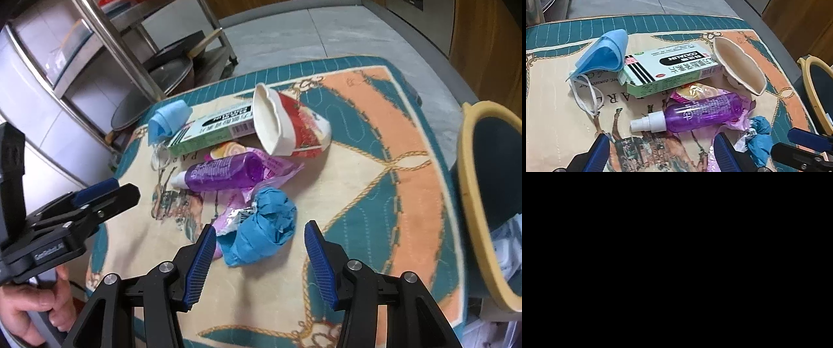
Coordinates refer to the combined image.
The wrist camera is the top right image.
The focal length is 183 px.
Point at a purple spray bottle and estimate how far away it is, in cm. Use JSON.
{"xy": [691, 114], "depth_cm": 19.0}
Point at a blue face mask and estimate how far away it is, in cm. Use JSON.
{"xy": [603, 55], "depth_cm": 18.2}
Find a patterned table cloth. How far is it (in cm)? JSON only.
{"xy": [549, 133], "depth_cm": 17.4}
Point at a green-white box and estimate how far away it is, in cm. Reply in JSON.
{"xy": [671, 69], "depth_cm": 21.2}
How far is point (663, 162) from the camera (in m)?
0.184
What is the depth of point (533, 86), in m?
0.198
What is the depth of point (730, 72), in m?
0.221
